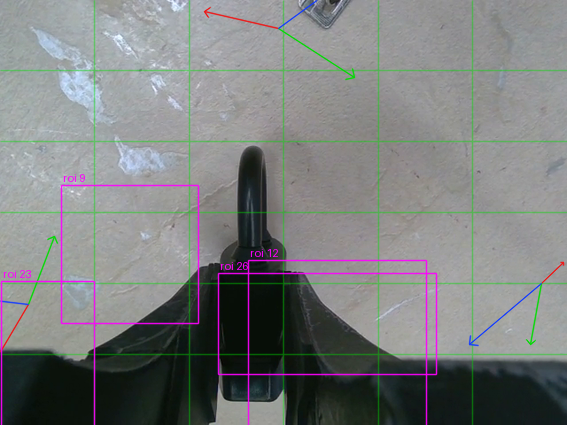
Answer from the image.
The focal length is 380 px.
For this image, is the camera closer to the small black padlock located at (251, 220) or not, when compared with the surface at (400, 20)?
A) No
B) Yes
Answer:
B) Yes
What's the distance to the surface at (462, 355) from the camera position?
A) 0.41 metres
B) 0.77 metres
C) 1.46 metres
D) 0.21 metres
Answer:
D) 0.21 metres
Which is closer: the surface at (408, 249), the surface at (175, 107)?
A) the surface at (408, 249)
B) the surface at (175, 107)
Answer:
B) the surface at (175, 107)
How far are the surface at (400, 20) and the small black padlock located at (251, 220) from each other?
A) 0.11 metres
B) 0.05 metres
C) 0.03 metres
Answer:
A) 0.11 metres
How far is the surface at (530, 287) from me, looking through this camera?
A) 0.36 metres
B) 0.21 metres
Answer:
B) 0.21 metres
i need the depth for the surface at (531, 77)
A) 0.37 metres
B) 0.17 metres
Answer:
B) 0.17 metres
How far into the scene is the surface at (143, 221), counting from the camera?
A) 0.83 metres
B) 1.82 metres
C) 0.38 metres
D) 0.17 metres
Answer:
D) 0.17 metres
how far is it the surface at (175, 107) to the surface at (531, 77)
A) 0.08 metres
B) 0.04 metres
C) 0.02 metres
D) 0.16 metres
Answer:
D) 0.16 metres
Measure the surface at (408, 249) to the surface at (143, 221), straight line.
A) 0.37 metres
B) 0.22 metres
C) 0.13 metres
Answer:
C) 0.13 metres
